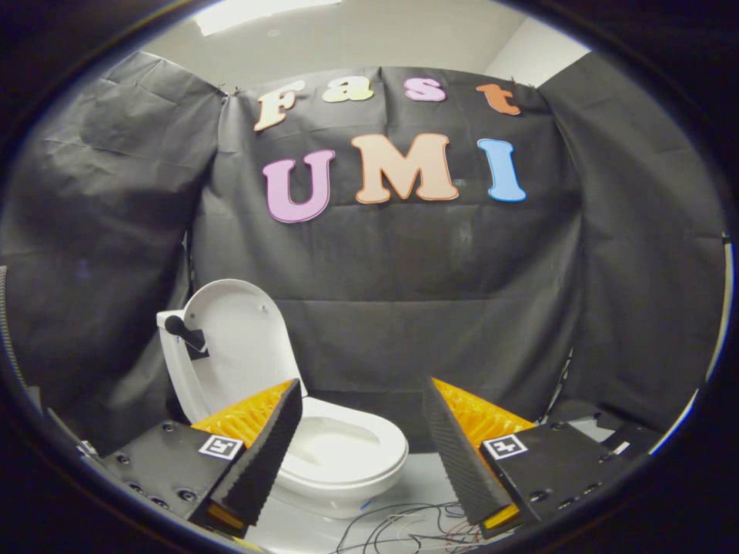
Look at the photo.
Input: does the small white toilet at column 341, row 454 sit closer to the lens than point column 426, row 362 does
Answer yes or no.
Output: yes
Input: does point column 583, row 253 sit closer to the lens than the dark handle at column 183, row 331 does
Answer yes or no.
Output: no
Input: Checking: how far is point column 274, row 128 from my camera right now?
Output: 841 millimetres from the camera.
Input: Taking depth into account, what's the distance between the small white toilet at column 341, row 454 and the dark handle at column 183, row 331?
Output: Close to 532 millimetres.
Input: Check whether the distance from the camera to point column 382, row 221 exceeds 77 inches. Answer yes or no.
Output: no
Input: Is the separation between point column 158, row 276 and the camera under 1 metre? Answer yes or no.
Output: yes
